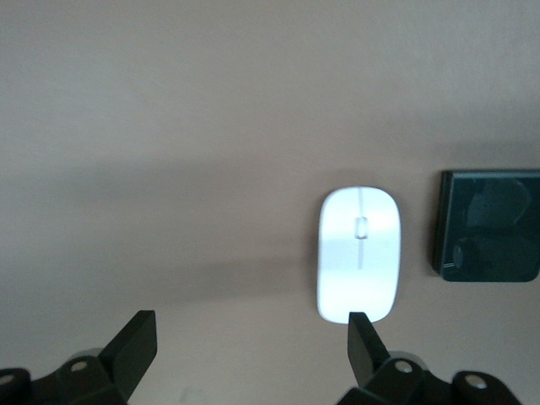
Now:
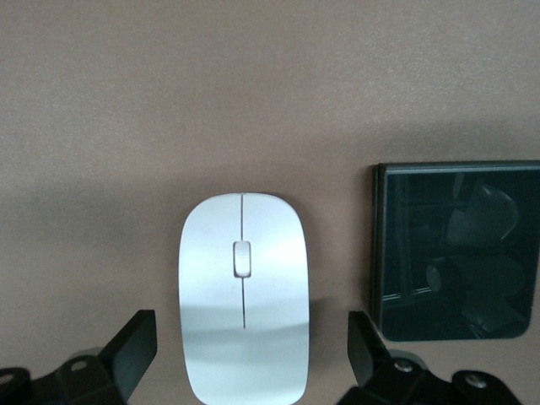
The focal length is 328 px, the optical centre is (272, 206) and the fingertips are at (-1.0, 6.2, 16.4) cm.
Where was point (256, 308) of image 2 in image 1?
[367, 257]
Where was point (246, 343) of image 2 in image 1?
[360, 277]
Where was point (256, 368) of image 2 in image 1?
[364, 292]
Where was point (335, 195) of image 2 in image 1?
[416, 188]
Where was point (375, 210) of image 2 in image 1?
[442, 199]
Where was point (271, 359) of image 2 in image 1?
[373, 288]
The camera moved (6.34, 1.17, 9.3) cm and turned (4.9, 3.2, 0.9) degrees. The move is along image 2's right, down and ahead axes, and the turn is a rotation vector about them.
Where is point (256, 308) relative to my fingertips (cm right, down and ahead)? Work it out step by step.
In image 1: (367, 257)
Lens distortion: small
Without the rotation = (367, 257) rotated by (-4.9, -3.2, -0.9) degrees = (350, 284)
Disparity in x = 350 − 256 = 94 px
Pixels from centre = 350 − 272 = 78 px
Depth = (focal length × move right − pixels from centre × move ahead) ÷ disparity = (328 × 6.34 − 78 × 9.3) ÷ 94 = (2079.52 − 725.4) ÷ 94 = 1354.12 ÷ 94 = 14.4 cm
Right of the camera = (x − centre x) × depth ÷ focal length = (256 − 272) × 14.4 ÷ 328 = -0.7 cm
Down from the camera = (y − centre y) × depth ÷ focal length = (308 − 206) × 14.4 ÷ 328 = 4.5 cm
Offset = (right, down, depth) − fingertips = (-0.7, 4.5, 14.4) − (-1.0, 6.2, 16.4) = (0.3, -1.7, -2.0) cm
Would closing now pinch that exact spot? no
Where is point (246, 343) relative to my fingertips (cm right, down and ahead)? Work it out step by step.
In image 1: (360, 277)
Lens distortion: small
Without the rotation = (360, 277) rotated by (-4.9, -3.2, -0.9) degrees = (344, 305)
Disparity in x = 344 − 246 = 98 px
Pixels from centre = 344 − 272 = 72 px
Depth = (focal length × move right − pixels from centre × move ahead) ÷ disparity = (328 × 6.34 − 72 × 9.3) ÷ 98 = (2079.52 − 669.6) ÷ 98 = 1409.92 ÷ 98 = 14.4 cm
Right of the camera = (x − centre x) × depth ÷ focal length = (246 − 272) × 14.4 ÷ 328 = -1.1 cm
Down from the camera = (y − centre y) × depth ÷ focal length = (343 − 206) × 14.4 ÷ 328 = 6.0 cm
Offset = (right, down, depth) − fingertips = (-1.1, 6.0, 14.4) − (-1.0, 6.2, 16.4) = (-0.1, -0.2, -2.0) cm
Would closing now pinch that exact spot? yes
